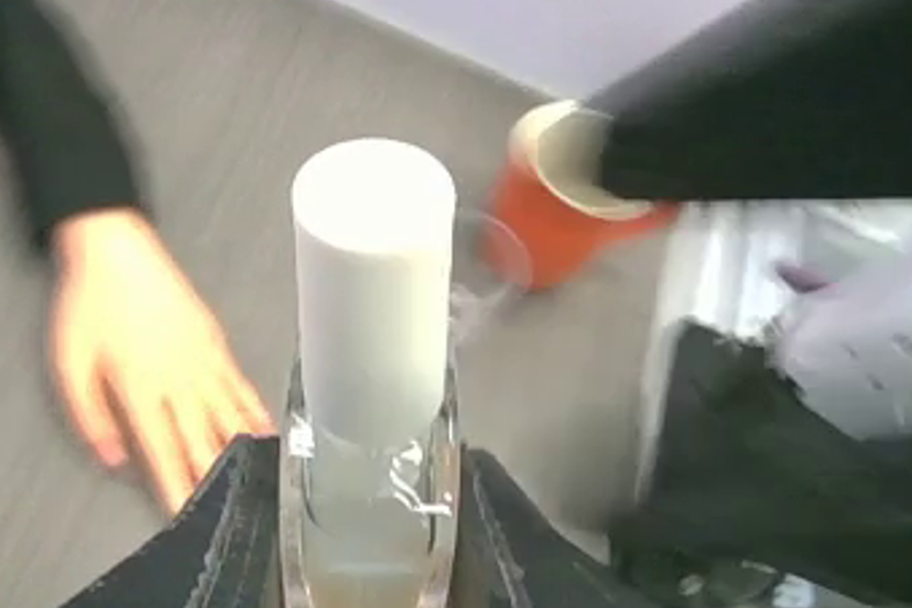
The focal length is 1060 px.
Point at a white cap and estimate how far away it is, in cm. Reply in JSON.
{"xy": [372, 197], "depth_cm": 10.0}
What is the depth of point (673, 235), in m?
0.747
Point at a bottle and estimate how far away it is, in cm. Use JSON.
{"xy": [372, 412], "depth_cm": 11.1}
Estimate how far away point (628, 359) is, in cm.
68.2
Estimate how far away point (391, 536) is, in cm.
12.0
